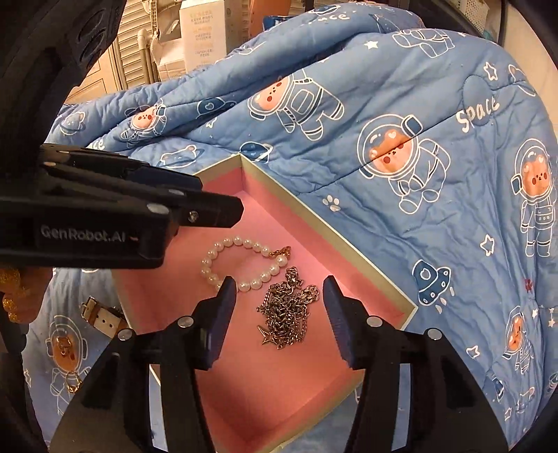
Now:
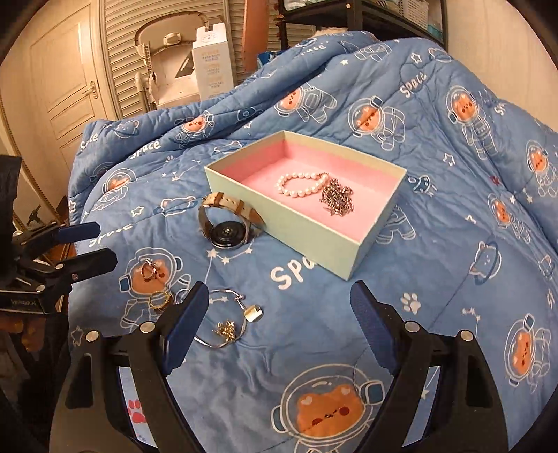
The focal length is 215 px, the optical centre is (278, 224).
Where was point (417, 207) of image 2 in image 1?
hidden
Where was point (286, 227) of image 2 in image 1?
hidden
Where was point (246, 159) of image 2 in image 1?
hidden
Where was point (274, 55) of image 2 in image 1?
[279, 22]
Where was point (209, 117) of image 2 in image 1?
[161, 110]
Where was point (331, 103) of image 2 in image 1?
[334, 110]
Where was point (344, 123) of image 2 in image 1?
[351, 148]
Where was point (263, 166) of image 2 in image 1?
hidden
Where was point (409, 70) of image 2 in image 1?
[478, 87]
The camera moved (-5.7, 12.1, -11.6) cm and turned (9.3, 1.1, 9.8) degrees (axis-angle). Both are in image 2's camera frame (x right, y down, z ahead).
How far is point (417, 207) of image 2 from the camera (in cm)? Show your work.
Same point in image 1: hidden, so can't triangulate
Depth by eye ≈ 24.0 cm
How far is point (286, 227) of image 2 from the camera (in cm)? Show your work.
Same point in image 1: hidden, so can't triangulate
Depth by eye ≈ 19.4 cm
